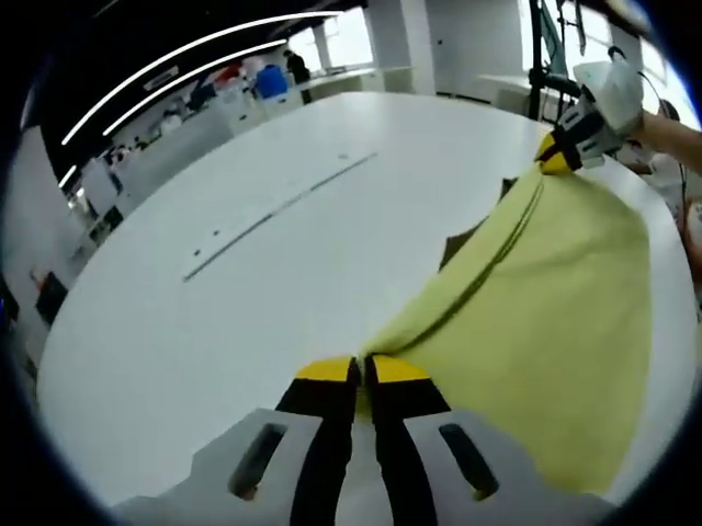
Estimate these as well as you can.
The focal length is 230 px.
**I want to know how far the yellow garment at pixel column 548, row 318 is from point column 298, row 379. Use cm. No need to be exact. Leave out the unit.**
15

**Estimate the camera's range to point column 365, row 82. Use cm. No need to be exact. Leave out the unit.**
216

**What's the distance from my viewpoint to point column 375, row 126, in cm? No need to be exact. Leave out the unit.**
39

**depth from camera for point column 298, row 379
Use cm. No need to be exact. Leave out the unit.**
9

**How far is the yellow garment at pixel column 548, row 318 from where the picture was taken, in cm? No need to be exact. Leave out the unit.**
11

